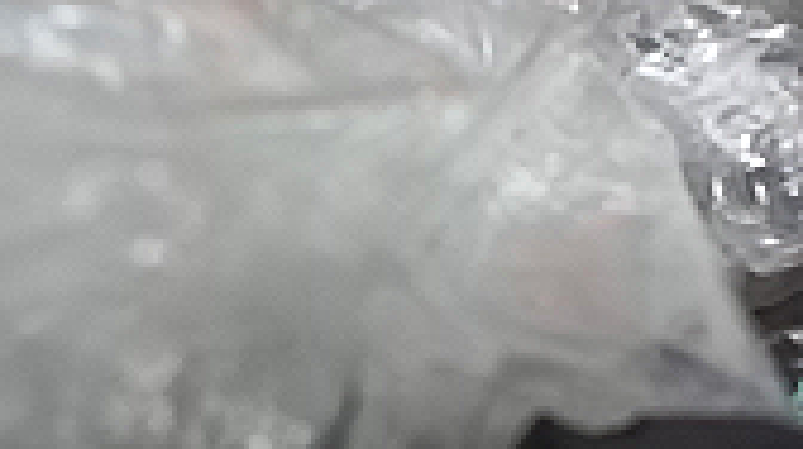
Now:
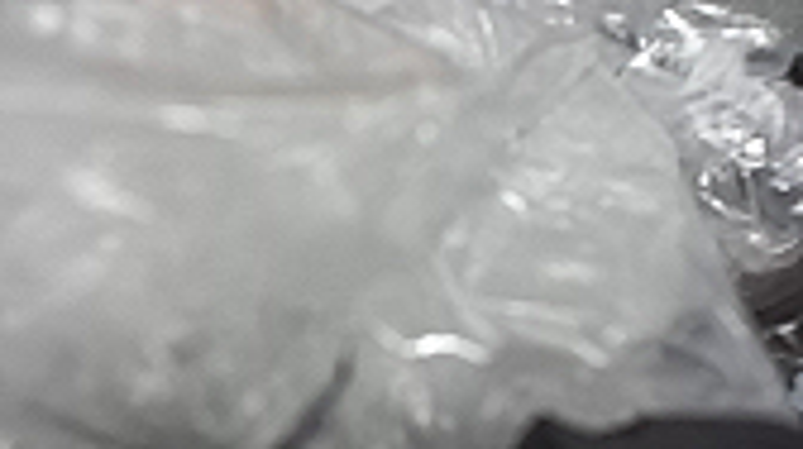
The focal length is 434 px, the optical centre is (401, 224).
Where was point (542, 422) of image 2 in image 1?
on the gripper
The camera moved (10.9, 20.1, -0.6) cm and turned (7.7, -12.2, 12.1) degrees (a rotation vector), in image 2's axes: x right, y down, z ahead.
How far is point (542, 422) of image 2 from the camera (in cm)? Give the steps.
Same point in image 1: it moves with the camera, so can't triangulate
Estimated depth ≈ 6.9 cm
